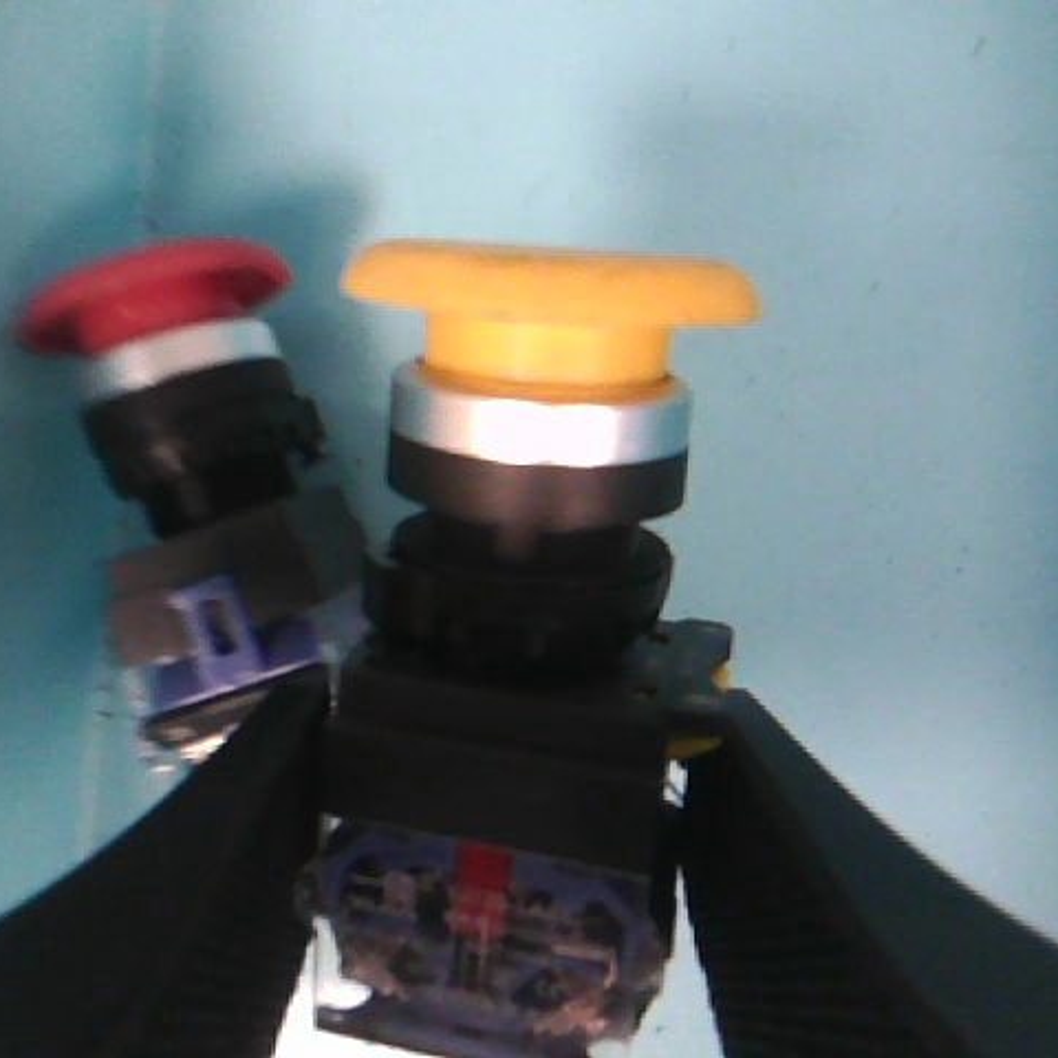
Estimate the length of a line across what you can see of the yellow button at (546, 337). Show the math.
Actual size ≈ 1.2 cm
Opposite edges: (543, 387), (552, 251)
Size in the image = √((552 − 543)² + (387 − 251)²) = 136 px
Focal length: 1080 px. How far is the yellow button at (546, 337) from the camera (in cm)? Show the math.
Distance = focal length × actual size ÷ size in the image = 1080 × 1.2 ÷ 136 = 9.5 cm
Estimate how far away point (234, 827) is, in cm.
8.5
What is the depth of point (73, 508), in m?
0.178
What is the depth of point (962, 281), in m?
0.182
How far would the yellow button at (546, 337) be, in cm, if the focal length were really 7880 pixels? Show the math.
Distance = focal length × actual size ÷ size in the image = 7880 × 1.2 ÷ 136 = 69.5 cm
